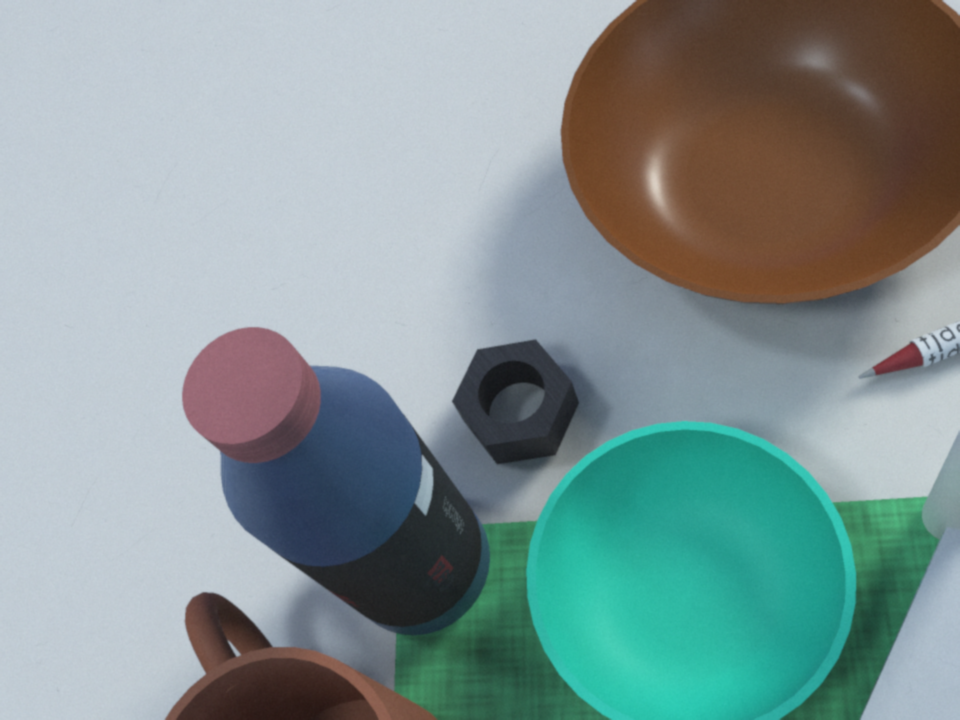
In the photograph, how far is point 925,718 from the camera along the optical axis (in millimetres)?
332

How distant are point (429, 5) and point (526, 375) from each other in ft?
0.662

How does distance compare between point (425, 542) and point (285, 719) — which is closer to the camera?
point (425, 542)

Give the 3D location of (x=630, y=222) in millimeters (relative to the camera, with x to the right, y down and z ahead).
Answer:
(57, -52, 422)

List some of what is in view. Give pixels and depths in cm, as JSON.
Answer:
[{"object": "bottle", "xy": [337, 481], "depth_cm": 28.0}, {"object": "bowl", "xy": [691, 577], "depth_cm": 37.5}]

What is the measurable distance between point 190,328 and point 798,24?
0.913ft

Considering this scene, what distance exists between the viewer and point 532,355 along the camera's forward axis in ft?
1.328

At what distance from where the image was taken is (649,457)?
37.9cm

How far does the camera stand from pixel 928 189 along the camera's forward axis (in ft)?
1.324

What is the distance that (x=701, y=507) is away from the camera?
1.255ft

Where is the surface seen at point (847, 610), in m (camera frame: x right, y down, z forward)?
(0.110, 0.075, 0.333)

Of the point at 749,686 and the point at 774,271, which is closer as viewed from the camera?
the point at 749,686

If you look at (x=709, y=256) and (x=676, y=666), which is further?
(x=709, y=256)

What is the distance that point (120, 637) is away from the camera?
41.4 centimetres

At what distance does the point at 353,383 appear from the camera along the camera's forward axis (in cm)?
29.5

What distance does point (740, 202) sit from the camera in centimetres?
43.2

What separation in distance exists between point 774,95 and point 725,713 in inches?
9.66

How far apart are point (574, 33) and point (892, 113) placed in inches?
5.58
